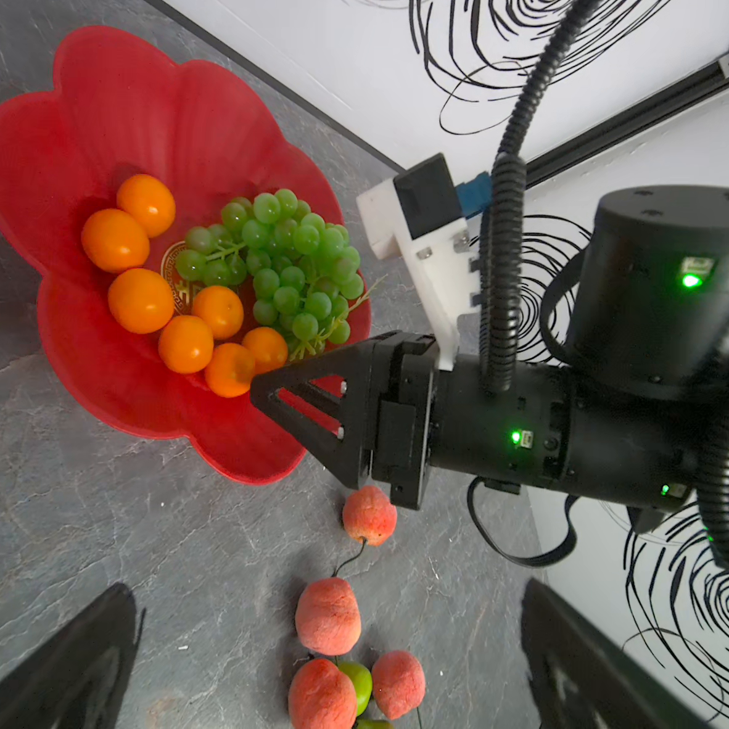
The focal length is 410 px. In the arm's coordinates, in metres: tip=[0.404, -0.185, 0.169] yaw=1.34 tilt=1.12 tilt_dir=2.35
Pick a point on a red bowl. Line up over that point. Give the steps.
Red bowl: at (153, 97)
Where the gripper would land: (71, 580)
Gap right in the image ≈ -0.023 m (measured in the arm's xy plane; from this camera angle, the point appears right of the landing spot)
Gap up in the image ≈ 0.246 m
Image right, in the arm's axes = (cos(yaw), sin(yaw)) = (cos(1.34), sin(1.34)) = (0.229, 0.973)
Image up, in the arm's axes = (-sin(yaw), cos(yaw)) = (-0.973, 0.229)
Move = gap right * image right + gap up * image up = -0.023 * (0.229, 0.973) + 0.246 * (-0.973, 0.229) = (-0.245, 0.034) m
Goal = tip + move = (0.404, -0.185) + (-0.245, 0.034) = (0.159, -0.151) m
Distance to move = sqrt((-0.245)^2 + 0.034^2) = 0.247 m
Lined up to begin with (within 0.02 m)? 0.247 >= 0.02, so no
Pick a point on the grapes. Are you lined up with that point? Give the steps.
Grapes: at (287, 264)
Where the gripper would land: (71, 580)
Gap right in the image ≈ 0.088 m
Gap up in the image ≈ 0.191 m
Image right, in the arm's axes = (cos(yaw), sin(yaw)) = (cos(1.34), sin(1.34)) = (0.229, 0.973)
Image up, in the arm's axes = (-sin(yaw), cos(yaw)) = (-0.973, 0.229)
Move = gap right * image right + gap up * image up = 0.088 * (0.229, 0.973) + 0.191 * (-0.973, 0.229) = (-0.166, 0.129) m
Goal = tip + move = (0.404, -0.185) + (-0.166, 0.129) = (0.238, -0.056) m
Distance to move = sqrt((-0.166)^2 + 0.129^2) = 0.210 m
Lined up (within 0.02 m)? 0.210 >= 0.02, so no
